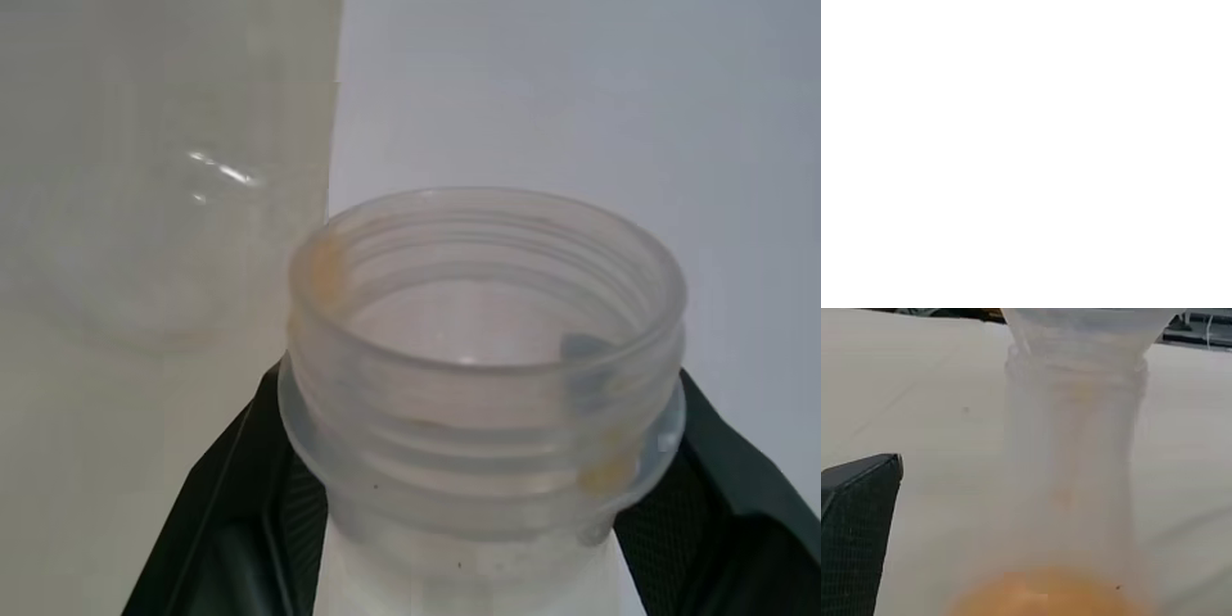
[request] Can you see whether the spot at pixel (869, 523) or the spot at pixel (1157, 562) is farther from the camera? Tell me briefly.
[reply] Farther: the spot at pixel (1157, 562)
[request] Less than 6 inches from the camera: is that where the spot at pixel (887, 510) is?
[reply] Yes
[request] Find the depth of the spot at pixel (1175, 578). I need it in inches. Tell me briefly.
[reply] Depth: 10.9 inches.
